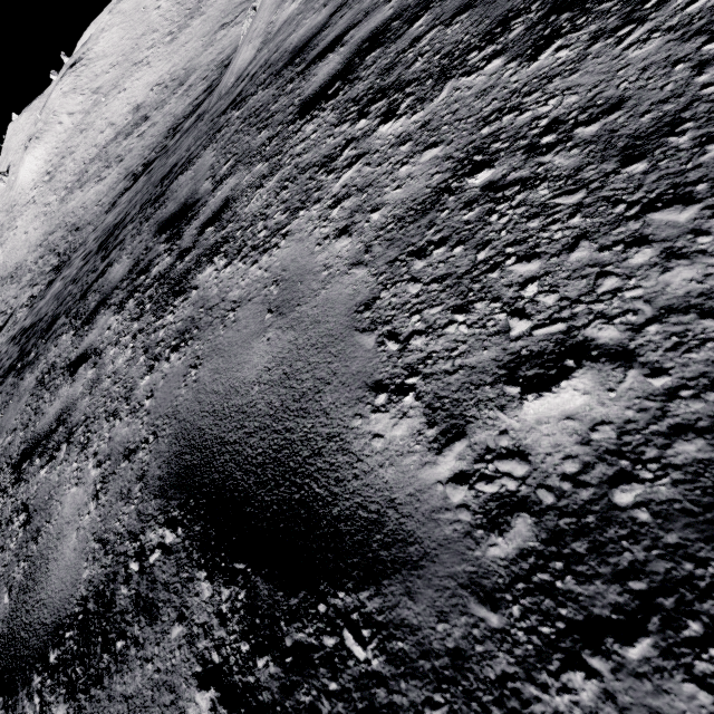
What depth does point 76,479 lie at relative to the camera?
7.30 ft

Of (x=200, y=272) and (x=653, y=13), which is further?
(x=200, y=272)

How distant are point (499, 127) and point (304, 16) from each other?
570 centimetres

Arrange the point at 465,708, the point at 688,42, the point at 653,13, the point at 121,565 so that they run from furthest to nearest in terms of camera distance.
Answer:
the point at 121,565 → the point at 653,13 → the point at 688,42 → the point at 465,708

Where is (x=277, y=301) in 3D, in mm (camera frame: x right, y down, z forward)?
(-384, -266, 1719)

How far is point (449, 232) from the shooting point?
1196 mm

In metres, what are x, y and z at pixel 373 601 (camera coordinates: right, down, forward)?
(0.03, 0.53, 0.77)

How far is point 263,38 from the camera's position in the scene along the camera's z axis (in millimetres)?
7047

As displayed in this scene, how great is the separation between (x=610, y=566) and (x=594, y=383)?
0.32 metres

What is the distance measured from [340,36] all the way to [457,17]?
1969mm

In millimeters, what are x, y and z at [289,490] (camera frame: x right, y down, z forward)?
(-203, 402, 1076)

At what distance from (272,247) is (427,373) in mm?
1448

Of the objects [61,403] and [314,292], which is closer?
[314,292]

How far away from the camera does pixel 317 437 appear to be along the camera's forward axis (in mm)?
1110

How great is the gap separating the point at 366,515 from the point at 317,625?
26 centimetres

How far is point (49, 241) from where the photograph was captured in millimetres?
35438

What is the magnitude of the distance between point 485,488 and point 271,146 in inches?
128

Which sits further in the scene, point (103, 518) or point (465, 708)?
point (103, 518)

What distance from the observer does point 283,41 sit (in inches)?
205

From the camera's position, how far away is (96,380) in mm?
3070

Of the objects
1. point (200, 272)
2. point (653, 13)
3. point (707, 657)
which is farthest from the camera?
point (200, 272)

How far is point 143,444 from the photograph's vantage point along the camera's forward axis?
1868 mm

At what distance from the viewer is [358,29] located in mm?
3086
